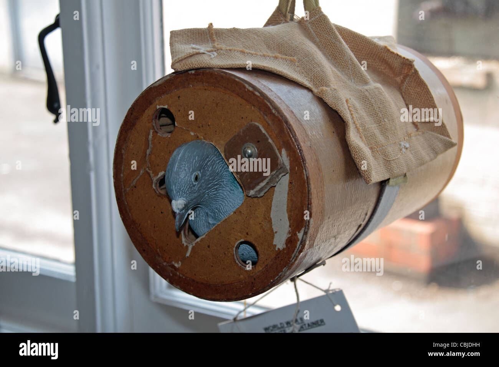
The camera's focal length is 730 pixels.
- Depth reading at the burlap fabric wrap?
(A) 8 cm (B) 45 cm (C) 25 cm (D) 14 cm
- (B) 45 cm
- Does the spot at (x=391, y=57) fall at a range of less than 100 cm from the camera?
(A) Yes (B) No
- (A) Yes
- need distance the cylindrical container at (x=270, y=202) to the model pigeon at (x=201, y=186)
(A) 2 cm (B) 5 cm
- (B) 5 cm
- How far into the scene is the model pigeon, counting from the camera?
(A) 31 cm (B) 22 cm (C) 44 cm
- (C) 44 cm
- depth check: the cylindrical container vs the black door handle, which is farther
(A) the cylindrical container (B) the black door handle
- (B) the black door handle
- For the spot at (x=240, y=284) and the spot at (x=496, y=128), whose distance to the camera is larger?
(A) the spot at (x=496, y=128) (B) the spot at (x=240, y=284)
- (A) the spot at (x=496, y=128)
